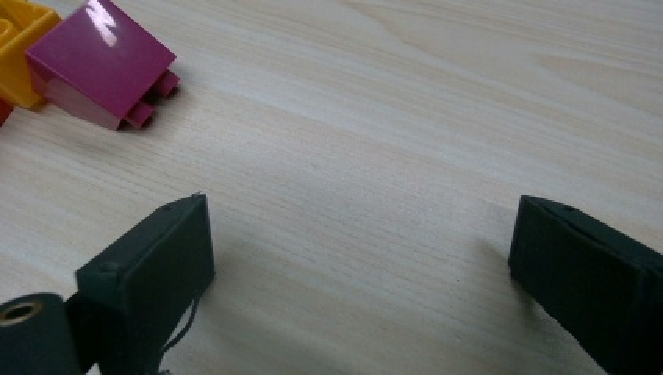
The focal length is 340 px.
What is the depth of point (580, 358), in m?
0.091
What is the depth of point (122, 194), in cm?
11.2
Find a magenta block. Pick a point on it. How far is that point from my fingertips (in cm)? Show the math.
Where the fingertips would meet: pixel (357, 213), depth ≈ 11.2 cm
Magenta block: pixel (100, 63), depth ≈ 10.8 cm
Forward = object depth - fingertip depth = 10.8 - 11.2 = -0.4 cm
Right of the fingertips ≈ -8.3 cm
Down from the fingertips ≈ -4.8 cm
Total distance = √(forward² + right² + down²) = √((-0.4)² + (-8.3)² + (-4.8)²) = 9.6 cm
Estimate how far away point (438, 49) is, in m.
0.144
